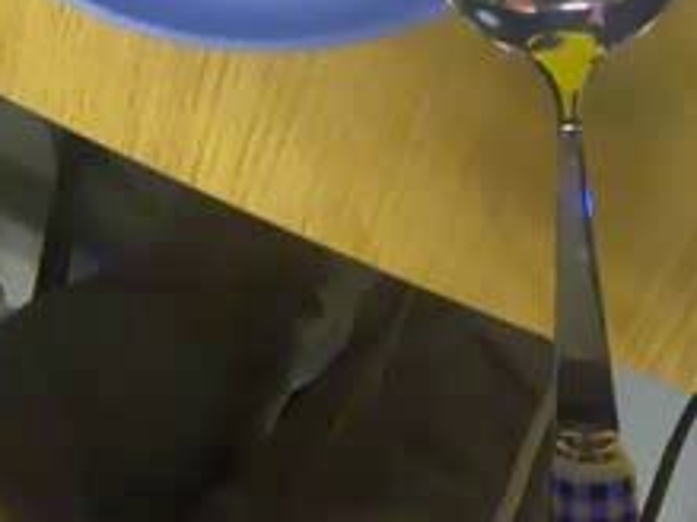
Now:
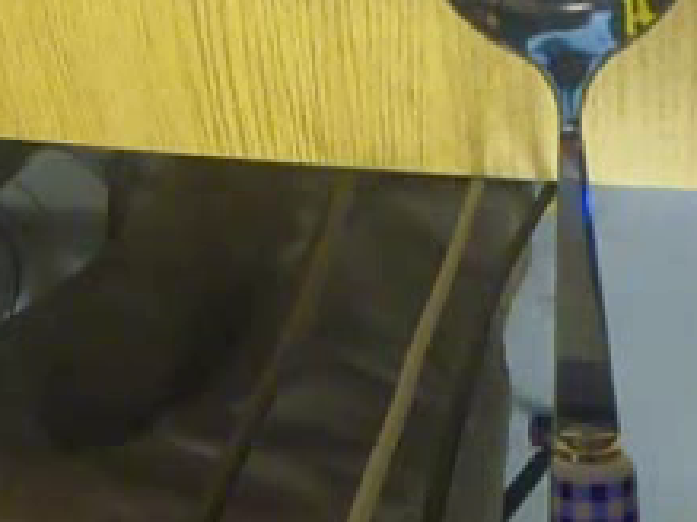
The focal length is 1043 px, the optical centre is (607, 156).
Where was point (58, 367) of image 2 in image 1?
[97, 423]
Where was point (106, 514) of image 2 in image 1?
out of view
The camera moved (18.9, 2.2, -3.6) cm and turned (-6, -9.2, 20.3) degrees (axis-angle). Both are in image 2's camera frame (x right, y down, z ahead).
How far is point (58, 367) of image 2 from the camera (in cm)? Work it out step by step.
Same point in image 1: (97, 423)
Lens distortion: too large to triangulate
Depth by eye ~ 50.0 cm
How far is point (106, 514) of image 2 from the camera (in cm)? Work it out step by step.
Same point in image 1: out of view, so can't triangulate
Depth by eye ~ 38.2 cm
